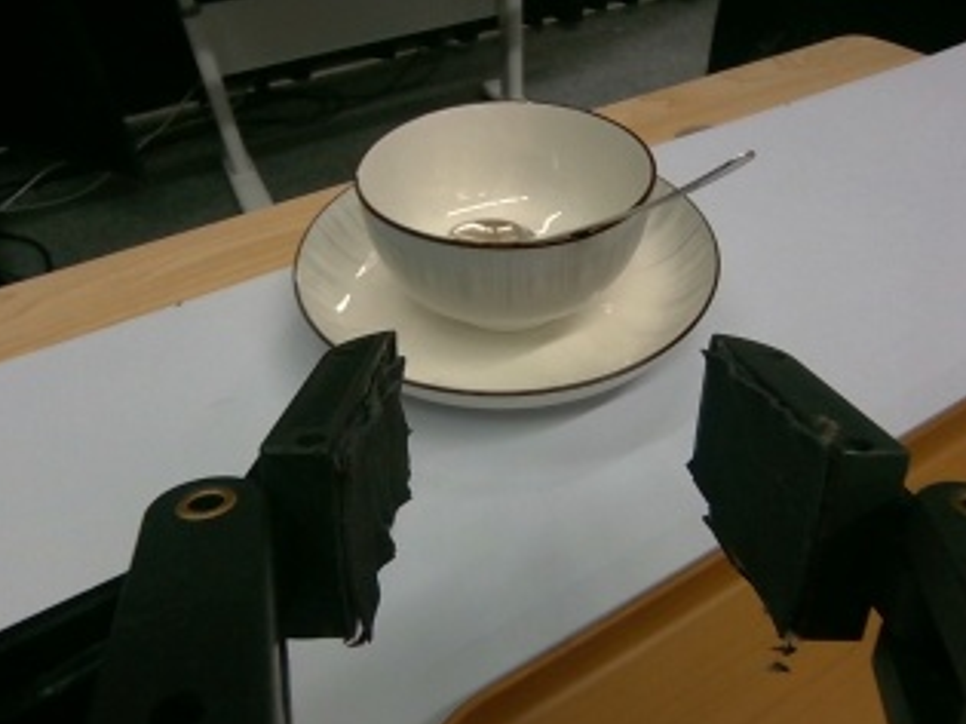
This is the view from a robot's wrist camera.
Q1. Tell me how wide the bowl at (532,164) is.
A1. 9.9 cm.

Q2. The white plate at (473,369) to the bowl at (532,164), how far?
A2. 10.1 cm.

